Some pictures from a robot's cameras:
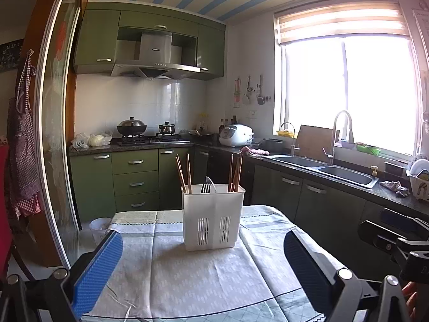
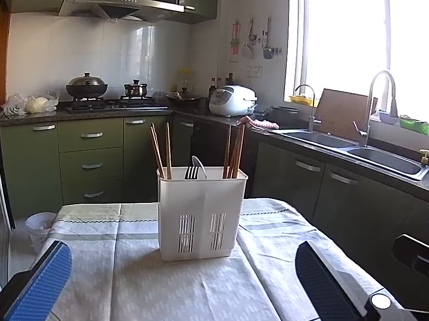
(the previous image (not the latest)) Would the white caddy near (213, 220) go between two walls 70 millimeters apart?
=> No.
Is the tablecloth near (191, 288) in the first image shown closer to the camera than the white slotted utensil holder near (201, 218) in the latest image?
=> Yes.
